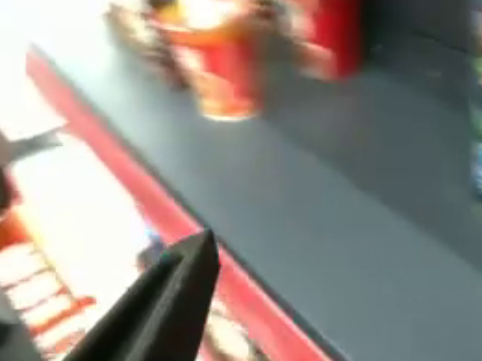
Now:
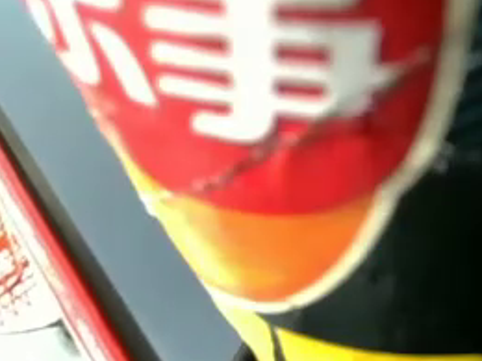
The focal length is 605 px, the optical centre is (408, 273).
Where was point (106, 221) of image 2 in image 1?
[225, 217]
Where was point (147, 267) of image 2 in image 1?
[250, 235]
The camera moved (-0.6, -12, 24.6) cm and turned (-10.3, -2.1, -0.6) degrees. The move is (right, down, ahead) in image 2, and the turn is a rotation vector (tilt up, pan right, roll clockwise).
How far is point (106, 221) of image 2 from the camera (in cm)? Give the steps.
Same point in image 1: (225, 217)
Lens distortion: small
Corrected for the turn = (225, 217) rotated by (10.3, 2.1, 0.6) degrees = (244, 104)
Disparity in x = 244 - 106 = 138 px
Pixels from centre = 244 - 408 = -164 px
Depth = (focal length * move right - pixels from centre * move ahead) / disparity = (605 * (-0.6) - (-164) * 24.6) / 138 = (-363 - (-4034.4)) / 138 = 3671.4 / 138 = 26.6 cm
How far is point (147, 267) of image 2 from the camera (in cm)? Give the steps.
Same point in image 1: (250, 235)
Lens distortion: small
Corrected for the turn = (250, 235) rotated by (10.3, 2.1, 0.6) degrees = (270, 123)
Disparity in y = 123 - 267 = -144 px
Pixels from centre = 123 - 273 = -150 px
Depth = (focal length * move down - pixels from centre * move ahead) / disparity = (605 * (-12) - (-150) * 24.6) / (-144) = (-7260 - (-3690)) / (-144) = -3570 / (-144) = 24.8 cm
